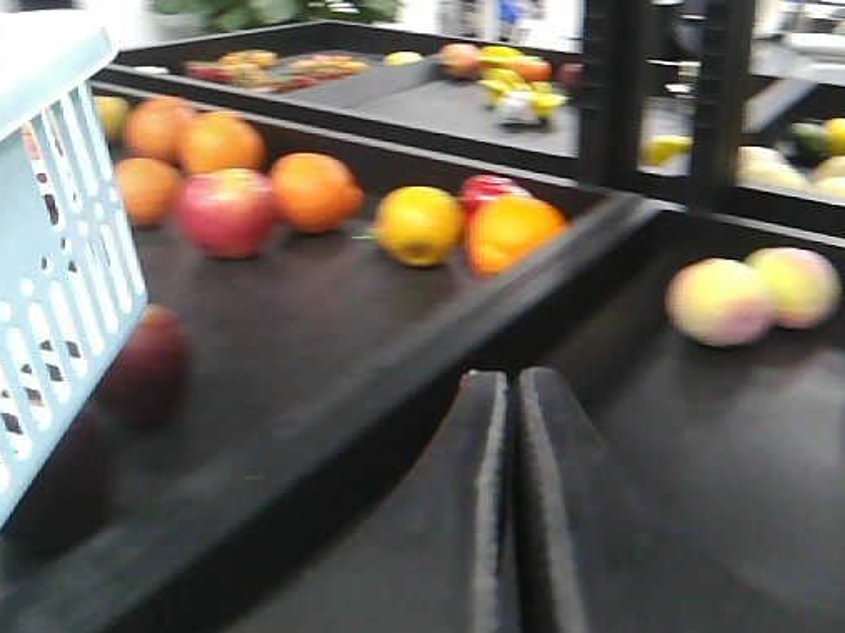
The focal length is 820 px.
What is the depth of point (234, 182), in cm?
84.8
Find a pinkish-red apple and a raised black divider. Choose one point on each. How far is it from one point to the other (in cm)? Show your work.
Pinkish-red apple: pixel (225, 212), depth ~ 82.8 cm
Raised black divider: pixel (395, 388), depth ~ 52.5 cm
Offset in the image plane ~ 24.1 cm
Depth offset = 82.8 - 52.5 = 30.3 cm
Straight-line distance = sqrt(offset in the image plane**2 + depth offset**2) = sqrt(24.1**2 + 30.3**2) = 38.7 cm
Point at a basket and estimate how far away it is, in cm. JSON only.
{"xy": [52, 254], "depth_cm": 34.1}
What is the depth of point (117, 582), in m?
0.37
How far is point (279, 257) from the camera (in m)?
0.88
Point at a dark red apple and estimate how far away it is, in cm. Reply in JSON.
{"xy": [145, 360], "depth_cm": 55.5}
